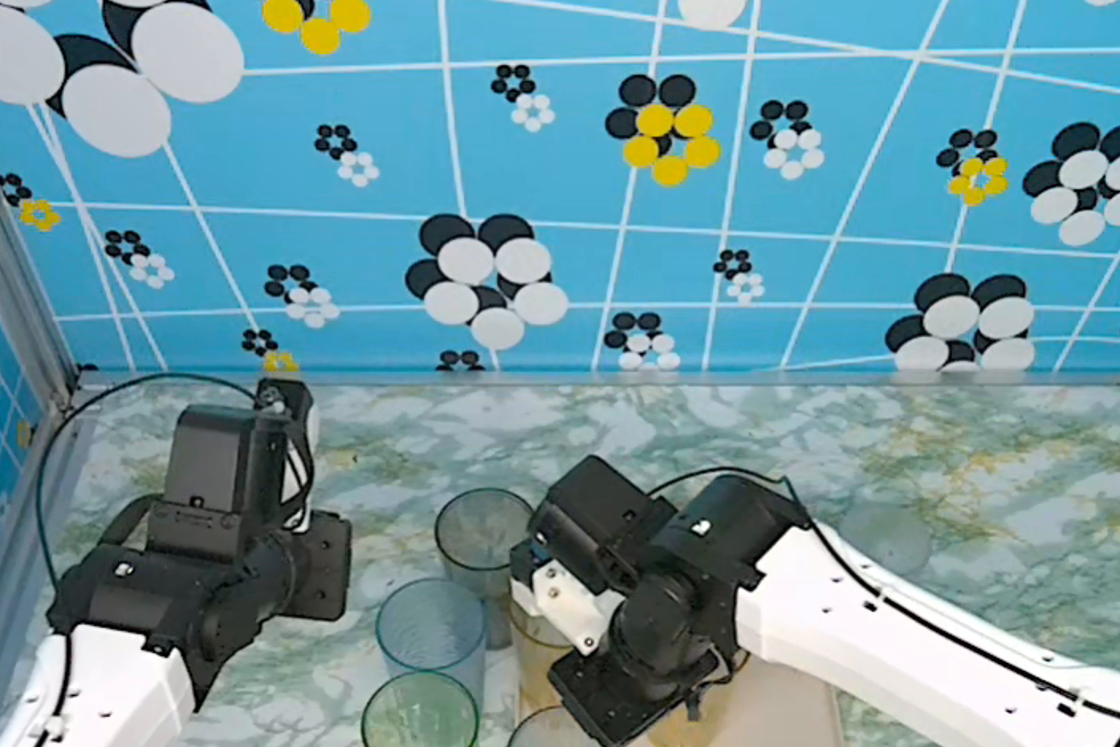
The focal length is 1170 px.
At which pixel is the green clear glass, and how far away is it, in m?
(417, 722), 0.892 m
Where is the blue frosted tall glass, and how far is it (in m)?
(429, 623), 0.944 m
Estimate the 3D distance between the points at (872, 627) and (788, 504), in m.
0.09
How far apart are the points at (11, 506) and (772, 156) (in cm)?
82.4
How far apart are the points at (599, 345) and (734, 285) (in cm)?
15.6
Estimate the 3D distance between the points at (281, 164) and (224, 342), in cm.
23.6
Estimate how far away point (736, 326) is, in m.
1.22
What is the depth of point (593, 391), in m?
1.23
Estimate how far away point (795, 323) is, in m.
1.23
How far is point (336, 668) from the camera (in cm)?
101.5
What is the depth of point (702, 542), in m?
0.60
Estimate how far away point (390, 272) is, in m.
1.18
